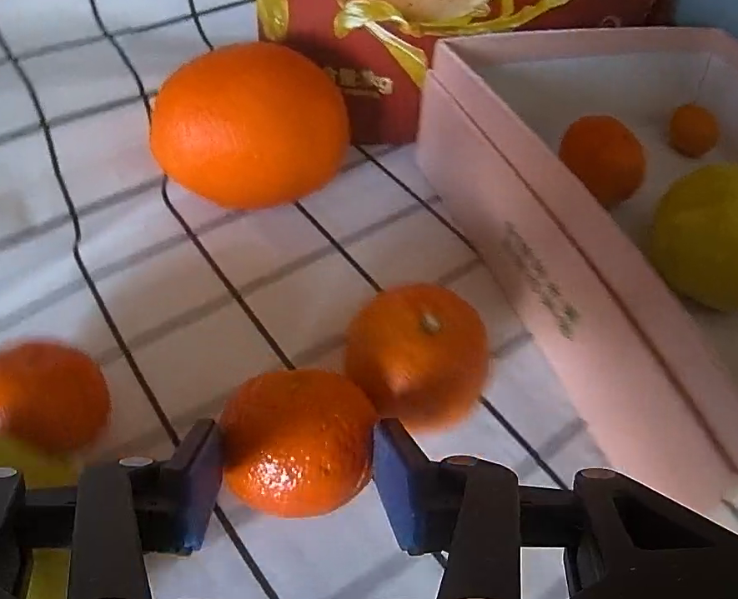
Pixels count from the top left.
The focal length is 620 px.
Prompt: Relative to the camera, is pixel column 395, row 110 farther off than pixel column 26, row 316?
1) No
2) Yes
Response: 2

Prompt: How far off is pixel column 698, row 222 from whoever took this picture?
1) 8.5 cm
2) 21.5 cm
3) 13.5 cm
Response: 2

Prompt: How far away does pixel column 102, row 282 sit from the point where this was shot?
1) 13.9 cm
2) 23.1 cm
Response: 2

Prompt: which is deeper pixel column 730, row 177 or pixel column 591, row 165
1) pixel column 591, row 165
2) pixel column 730, row 177
Response: 1

Prompt: Determine whether pixel column 168, row 387 is located at a distance greater than 9.2 cm from the camera.
1) No
2) Yes
Response: 2

Prompt: what is distance between pixel column 102, row 282 and pixel column 698, row 222
1) 103.3 cm
2) 49.1 cm
3) 23.3 cm
4) 217.3 cm
Response: 3

